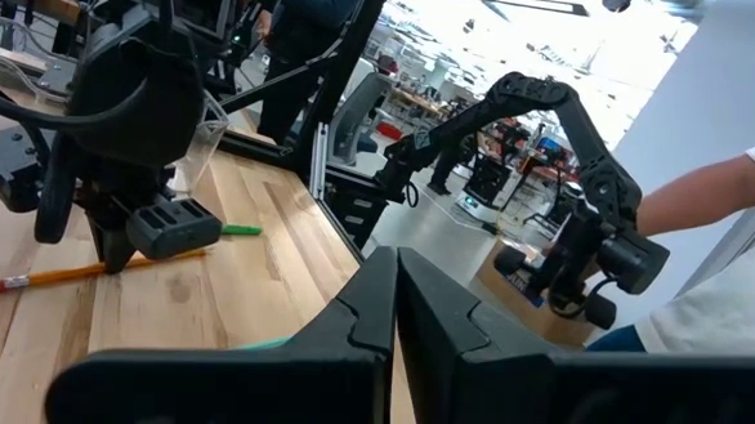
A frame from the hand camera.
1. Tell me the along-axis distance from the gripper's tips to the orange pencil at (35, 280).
6.7 in.
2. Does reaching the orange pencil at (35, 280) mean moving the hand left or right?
Left.
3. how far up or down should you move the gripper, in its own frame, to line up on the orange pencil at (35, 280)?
4.3 in down.
